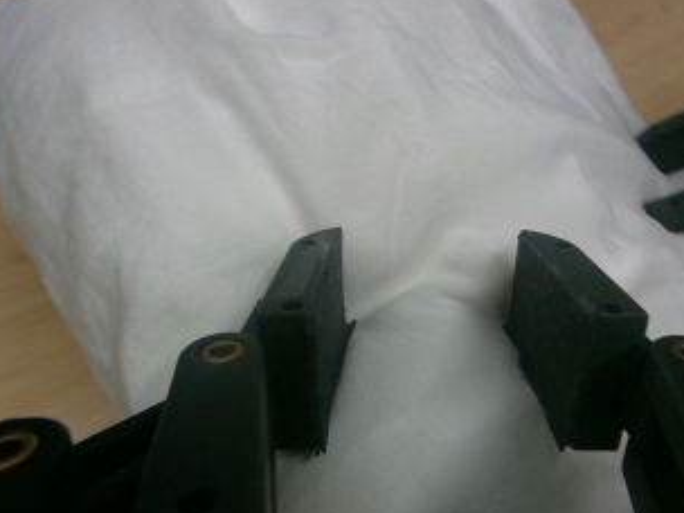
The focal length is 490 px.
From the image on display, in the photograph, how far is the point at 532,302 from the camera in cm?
9.4

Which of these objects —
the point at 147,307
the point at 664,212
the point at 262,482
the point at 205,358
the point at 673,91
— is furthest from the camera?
the point at 673,91

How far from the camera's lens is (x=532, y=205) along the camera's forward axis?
0.143 metres

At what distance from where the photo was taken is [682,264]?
0.155m

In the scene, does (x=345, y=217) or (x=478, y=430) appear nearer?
(x=478, y=430)

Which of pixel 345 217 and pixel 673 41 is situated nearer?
pixel 345 217

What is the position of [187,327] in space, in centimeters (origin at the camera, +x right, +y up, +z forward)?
(-3.2, -1.5, 10.6)

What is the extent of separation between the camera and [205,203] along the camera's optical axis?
11.9 centimetres

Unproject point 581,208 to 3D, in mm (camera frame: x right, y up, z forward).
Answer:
(78, 16, 152)

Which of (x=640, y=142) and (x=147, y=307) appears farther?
(x=640, y=142)

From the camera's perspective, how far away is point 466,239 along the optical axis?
129 mm

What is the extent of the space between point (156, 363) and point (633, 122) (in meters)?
0.225

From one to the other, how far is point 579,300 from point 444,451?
0.117 feet

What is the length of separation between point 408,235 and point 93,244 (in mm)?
75

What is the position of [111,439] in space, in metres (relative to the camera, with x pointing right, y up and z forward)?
(-0.030, -0.024, 0.066)

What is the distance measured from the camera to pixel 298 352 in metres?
0.078

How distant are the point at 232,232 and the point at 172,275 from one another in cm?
1.7

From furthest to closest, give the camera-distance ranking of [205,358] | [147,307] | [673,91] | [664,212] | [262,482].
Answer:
[673,91] > [664,212] > [147,307] > [205,358] > [262,482]

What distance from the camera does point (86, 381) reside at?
16.1 cm

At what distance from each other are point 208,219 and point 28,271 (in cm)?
11.4

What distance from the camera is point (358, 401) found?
9.4 cm

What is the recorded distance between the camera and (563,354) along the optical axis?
79 mm

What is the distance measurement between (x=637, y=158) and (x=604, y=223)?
0.057 metres
